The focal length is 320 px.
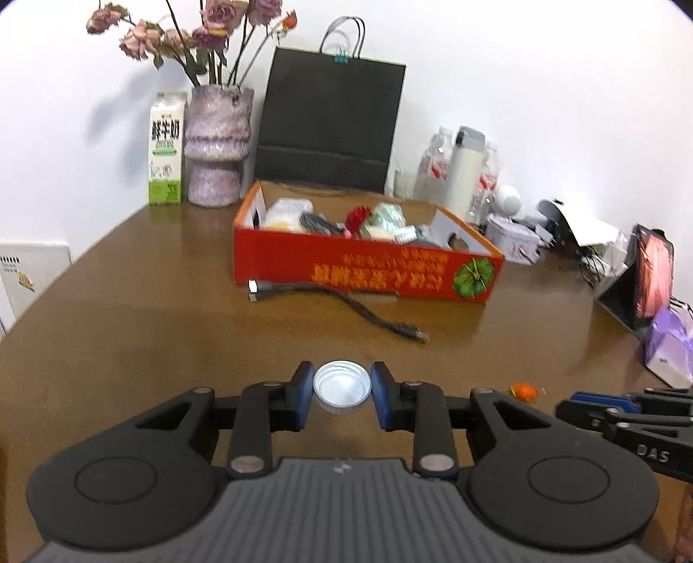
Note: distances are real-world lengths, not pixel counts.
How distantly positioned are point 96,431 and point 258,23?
1.883 ft

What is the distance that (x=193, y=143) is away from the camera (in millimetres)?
509

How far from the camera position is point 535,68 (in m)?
0.572

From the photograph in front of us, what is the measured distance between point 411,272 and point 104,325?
33.1 centimetres

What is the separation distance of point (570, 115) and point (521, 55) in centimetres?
22.7

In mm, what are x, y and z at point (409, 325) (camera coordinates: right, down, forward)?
(69, 36, 333)

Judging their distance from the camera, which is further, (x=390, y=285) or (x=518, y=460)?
(x=390, y=285)

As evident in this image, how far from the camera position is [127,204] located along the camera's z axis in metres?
0.642

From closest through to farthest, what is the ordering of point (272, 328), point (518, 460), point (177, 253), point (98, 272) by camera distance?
1. point (518, 460)
2. point (272, 328)
3. point (98, 272)
4. point (177, 253)

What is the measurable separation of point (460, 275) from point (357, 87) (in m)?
0.394

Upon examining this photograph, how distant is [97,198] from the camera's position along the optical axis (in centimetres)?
61.8

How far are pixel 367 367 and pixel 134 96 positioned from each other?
2.459 feet

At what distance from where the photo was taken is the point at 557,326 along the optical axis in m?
0.383

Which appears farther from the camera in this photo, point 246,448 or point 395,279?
point 395,279

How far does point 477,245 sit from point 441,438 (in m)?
0.408

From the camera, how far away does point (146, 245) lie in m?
0.401

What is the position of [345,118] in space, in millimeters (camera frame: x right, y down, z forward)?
(4, -315, 533)

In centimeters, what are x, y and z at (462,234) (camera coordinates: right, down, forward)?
(18.5, -8.8, 47.8)

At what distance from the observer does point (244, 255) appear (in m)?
0.324

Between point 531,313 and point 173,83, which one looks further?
point 173,83

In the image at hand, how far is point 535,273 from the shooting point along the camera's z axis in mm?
556

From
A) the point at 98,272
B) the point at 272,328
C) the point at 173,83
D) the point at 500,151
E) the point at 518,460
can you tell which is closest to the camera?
the point at 518,460

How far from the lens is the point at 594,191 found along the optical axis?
0.757 meters
